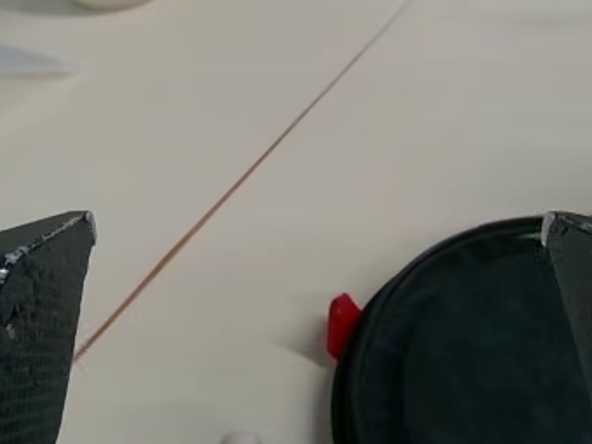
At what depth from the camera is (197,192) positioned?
0.362m

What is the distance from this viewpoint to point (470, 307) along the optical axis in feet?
0.918

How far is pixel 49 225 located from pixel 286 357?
7.65 inches

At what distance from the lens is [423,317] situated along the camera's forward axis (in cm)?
27.5

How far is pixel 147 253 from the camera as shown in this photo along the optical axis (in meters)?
0.325

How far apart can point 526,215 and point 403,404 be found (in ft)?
0.436

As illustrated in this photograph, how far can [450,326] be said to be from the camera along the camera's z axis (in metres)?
0.272

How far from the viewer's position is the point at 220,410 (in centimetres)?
25.6

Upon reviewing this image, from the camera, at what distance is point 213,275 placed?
1.020 ft

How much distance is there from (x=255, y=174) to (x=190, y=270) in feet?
0.264

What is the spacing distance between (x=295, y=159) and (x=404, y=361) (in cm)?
15.5

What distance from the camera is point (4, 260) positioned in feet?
0.239

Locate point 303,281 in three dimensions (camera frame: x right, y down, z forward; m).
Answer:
(0.003, 0.026, 0.305)

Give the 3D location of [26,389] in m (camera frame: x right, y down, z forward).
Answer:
(-0.030, 0.018, 0.075)

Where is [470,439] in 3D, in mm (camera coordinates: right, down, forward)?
(57, 72, 235)

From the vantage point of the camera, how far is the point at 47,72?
486 mm

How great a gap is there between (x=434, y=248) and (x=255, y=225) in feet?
0.291

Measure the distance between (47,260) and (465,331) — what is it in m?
0.213
